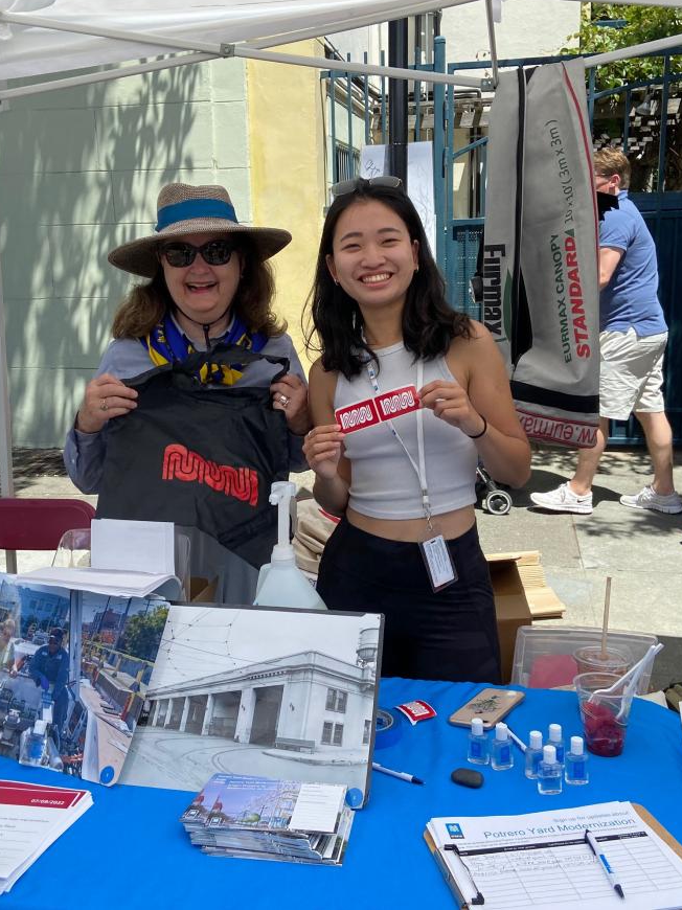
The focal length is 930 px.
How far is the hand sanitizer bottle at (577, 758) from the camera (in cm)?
162.0
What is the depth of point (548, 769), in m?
1.60
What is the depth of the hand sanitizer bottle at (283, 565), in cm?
182.3
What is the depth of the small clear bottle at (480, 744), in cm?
170.5
